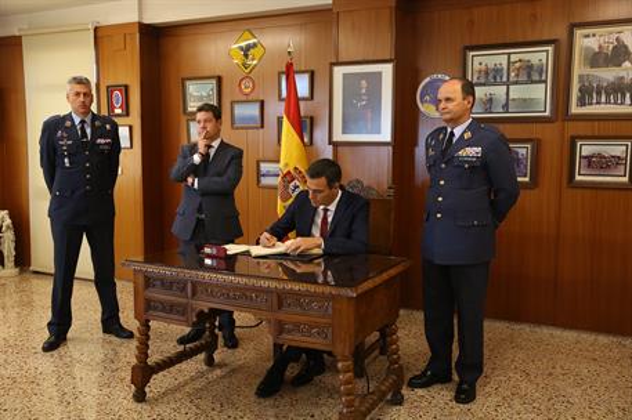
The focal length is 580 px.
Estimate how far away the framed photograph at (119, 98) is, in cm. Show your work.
Edges: (117, 84), (117, 117)
Real span ≈ 27.9 cm
Span in pixels = 117 − 84 = 33 px
Depth = focal length × real span / span in pixels = 580 × 27.9 / 33 = 490.4 cm
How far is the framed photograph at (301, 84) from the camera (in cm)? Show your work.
Edges: (278, 85), (313, 85)
Real span ≈ 26.9 cm
Span in pixels = 313 − 278 = 35 px
Depth = focal length × real span / span in pixels = 580 × 26.9 / 35 = 445.8 cm
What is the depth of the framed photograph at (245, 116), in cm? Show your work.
Edges: (231, 114), (263, 114)
Real span ≈ 26.4 cm
Span in pixels = 263 − 231 = 32 px
Depth = focal length × real span / span in pixels = 580 × 26.4 / 32 = 478.5 cm
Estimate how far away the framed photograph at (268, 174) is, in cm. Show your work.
Edges: (268, 160), (268, 187)
Real span ≈ 21.9 cm
Span in pixels = 187 − 160 = 27 px
Depth = focal length × real span / span in pixels = 580 × 21.9 / 27 = 470.4 cm
